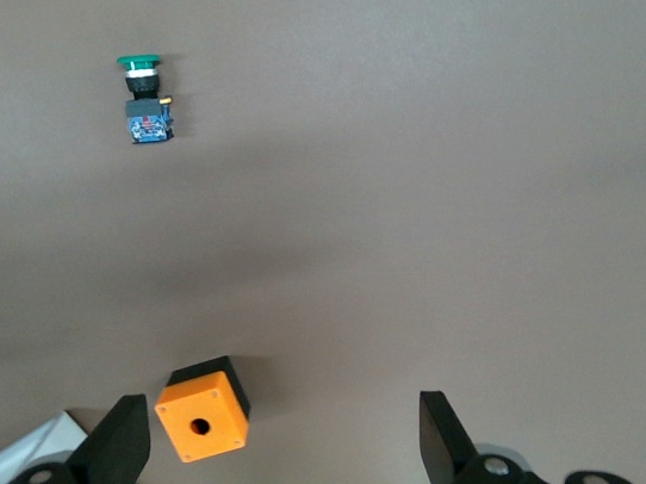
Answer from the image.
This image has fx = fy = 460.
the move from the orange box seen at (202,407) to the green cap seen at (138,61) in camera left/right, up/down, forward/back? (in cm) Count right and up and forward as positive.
(-4.1, +33.4, -6.4)
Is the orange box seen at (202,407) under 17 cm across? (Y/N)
Y.
